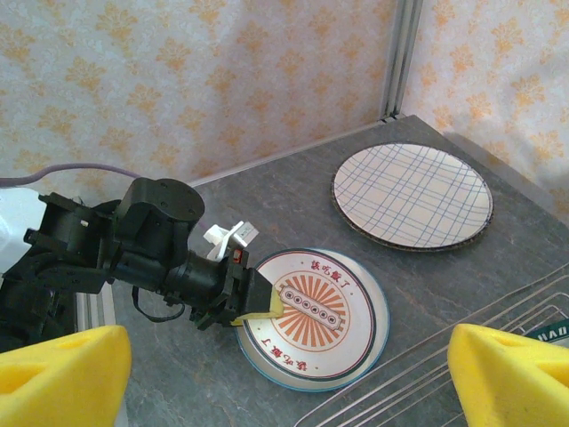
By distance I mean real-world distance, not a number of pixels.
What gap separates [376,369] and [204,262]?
9.71 inches

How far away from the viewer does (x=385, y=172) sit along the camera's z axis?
637mm

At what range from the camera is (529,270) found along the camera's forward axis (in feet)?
1.671

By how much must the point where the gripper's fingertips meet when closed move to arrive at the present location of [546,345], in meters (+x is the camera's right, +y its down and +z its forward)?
(0.057, -0.005, -0.017)

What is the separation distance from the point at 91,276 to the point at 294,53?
1.789 feet

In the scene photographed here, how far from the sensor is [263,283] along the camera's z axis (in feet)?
1.379

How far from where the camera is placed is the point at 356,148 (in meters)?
0.733

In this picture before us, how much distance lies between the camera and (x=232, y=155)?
0.772m

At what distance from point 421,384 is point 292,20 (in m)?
0.615

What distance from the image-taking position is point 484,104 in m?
0.630

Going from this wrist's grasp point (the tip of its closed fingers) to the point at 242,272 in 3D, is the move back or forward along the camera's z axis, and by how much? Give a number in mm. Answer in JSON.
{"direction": "forward", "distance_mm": 296}

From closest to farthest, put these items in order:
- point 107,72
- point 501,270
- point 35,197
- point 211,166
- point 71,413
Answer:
point 71,413 → point 35,197 → point 501,270 → point 107,72 → point 211,166

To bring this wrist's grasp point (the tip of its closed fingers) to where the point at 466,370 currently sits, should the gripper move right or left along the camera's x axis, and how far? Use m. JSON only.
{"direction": "right", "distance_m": 0.044}

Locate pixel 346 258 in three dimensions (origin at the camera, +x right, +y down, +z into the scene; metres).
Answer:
(0.086, 0.070, 0.513)

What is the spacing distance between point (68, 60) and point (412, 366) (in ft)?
2.150

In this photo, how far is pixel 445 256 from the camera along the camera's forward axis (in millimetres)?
535

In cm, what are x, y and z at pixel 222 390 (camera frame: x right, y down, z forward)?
(-8.0, 22.0, 42.1)

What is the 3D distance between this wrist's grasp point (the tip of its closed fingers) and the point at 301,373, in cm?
35.3

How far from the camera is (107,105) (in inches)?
23.37

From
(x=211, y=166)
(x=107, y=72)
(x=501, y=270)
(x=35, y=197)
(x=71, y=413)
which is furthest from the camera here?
(x=211, y=166)

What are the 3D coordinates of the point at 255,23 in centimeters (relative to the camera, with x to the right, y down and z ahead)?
(-5.7, -32.8, 60.6)

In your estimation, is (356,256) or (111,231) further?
(356,256)

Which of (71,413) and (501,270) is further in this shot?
(501,270)

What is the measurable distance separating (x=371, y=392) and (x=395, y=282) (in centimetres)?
16.0

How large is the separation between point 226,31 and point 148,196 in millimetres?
410

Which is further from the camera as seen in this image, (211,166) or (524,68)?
(211,166)

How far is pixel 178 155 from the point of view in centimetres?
71.5
